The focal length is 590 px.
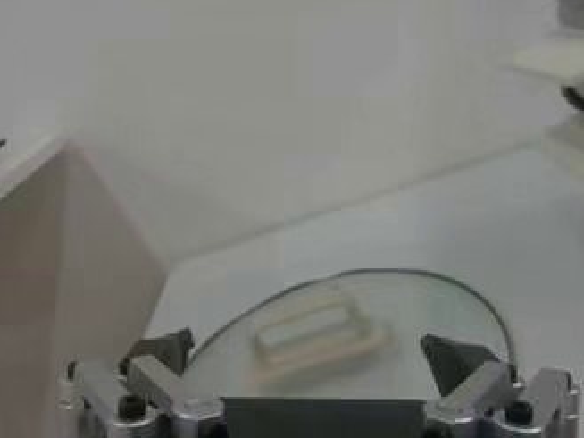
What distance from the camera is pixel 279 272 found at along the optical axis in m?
0.633

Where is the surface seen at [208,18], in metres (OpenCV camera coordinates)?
(-0.095, -0.225, 0.651)

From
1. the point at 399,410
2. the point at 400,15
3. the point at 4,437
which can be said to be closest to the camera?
the point at 399,410

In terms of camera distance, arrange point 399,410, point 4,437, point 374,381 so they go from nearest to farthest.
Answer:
point 399,410, point 374,381, point 4,437

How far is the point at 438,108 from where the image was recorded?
0.688m

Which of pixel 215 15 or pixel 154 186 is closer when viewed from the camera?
pixel 215 15

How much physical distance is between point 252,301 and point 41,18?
398mm

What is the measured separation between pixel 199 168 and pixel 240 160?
52 mm

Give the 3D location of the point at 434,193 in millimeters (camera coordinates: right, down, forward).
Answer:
(162, -29, 670)

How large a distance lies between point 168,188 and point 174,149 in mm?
52

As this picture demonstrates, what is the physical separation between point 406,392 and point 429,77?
396mm

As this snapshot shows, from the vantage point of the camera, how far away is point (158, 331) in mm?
618

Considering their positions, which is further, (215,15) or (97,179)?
(97,179)

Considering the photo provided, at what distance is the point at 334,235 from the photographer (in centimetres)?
66.6

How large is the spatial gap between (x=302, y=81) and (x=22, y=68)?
328 millimetres

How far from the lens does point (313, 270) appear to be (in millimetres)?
611

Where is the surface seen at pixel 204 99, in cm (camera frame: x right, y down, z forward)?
(-10.3, -14.1, 68.7)

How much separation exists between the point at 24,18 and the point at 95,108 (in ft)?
0.409

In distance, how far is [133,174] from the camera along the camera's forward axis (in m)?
0.724

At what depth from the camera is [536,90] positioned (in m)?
0.681

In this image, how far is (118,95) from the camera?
2.252 ft

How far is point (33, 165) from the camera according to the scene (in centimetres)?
61.2
